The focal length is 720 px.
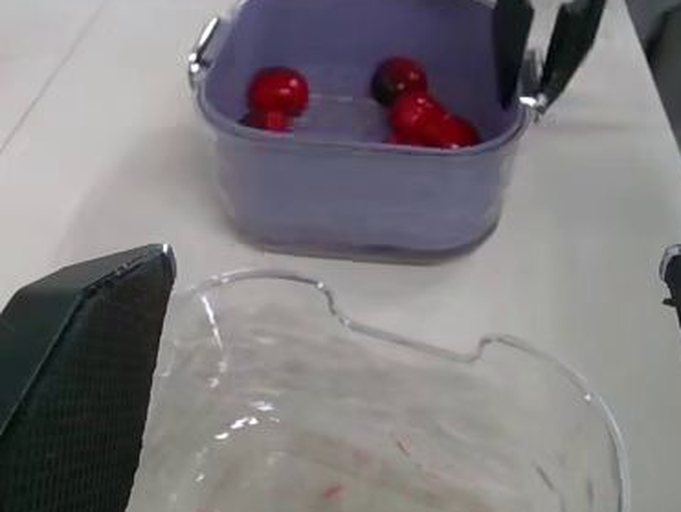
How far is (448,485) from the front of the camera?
26.4 cm

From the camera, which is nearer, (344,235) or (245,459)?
(245,459)

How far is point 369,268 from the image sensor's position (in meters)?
0.34

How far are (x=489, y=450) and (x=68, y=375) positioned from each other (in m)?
0.23

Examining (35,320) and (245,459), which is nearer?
(35,320)

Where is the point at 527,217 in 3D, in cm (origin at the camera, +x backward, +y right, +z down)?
(-36.5, 9.5, -2.0)

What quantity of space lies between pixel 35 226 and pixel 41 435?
32.7 cm

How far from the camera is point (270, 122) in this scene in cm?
37.5

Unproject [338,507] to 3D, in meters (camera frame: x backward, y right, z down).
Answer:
(-0.259, 0.000, 0.088)

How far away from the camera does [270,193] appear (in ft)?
1.05

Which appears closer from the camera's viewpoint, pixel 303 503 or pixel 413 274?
pixel 303 503

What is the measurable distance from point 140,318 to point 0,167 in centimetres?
35.3

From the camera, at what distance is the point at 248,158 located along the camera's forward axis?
1.015 feet

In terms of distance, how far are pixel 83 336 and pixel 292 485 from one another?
0.680ft

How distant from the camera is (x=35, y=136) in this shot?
0.42 m

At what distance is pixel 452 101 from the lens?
0.41 metres

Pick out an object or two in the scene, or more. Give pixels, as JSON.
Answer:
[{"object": "grey-purple basin", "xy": [353, 191]}, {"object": "colander", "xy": [357, 22]}]

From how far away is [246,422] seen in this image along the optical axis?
0.28 meters
